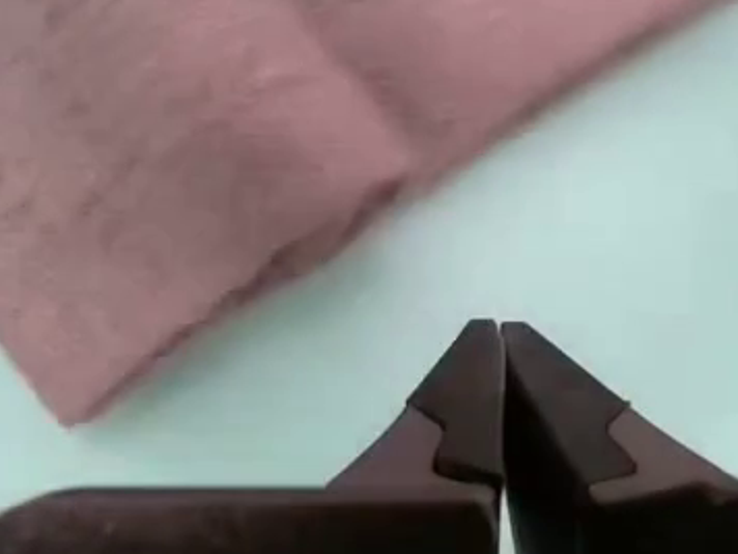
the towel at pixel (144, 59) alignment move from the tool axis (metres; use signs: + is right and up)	[-0.074, 0.040]
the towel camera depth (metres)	0.148
